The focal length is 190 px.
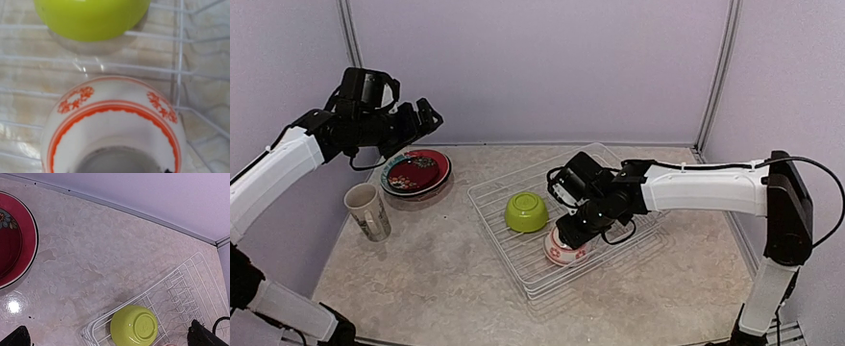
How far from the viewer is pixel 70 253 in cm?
42.7

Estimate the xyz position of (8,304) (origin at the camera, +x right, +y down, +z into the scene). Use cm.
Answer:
(-20.7, 9.3, 31.6)

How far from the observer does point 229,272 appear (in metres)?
0.822

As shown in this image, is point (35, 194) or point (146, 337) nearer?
point (146, 337)

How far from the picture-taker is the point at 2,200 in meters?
0.326

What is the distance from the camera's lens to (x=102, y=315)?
0.412 meters

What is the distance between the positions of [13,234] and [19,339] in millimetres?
288

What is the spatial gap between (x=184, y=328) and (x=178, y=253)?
26.5cm

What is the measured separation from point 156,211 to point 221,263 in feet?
1.707

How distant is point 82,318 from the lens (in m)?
0.387

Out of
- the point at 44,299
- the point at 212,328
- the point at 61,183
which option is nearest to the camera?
the point at 44,299

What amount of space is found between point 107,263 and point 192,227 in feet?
1.555

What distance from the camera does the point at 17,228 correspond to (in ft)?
1.050

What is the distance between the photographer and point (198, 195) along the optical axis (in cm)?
55.2

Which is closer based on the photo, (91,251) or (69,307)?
(69,307)

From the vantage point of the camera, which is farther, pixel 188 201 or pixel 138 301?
pixel 188 201

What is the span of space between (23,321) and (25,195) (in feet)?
1.000

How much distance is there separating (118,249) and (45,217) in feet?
0.689

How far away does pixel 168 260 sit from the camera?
1.967 ft

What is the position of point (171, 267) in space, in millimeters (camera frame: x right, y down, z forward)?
(189, 28, 595)

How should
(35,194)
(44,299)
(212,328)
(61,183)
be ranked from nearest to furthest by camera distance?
(44,299), (35,194), (61,183), (212,328)

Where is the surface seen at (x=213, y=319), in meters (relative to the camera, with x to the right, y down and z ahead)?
(0.385, 0.238, 0.628)

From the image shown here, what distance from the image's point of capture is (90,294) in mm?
417
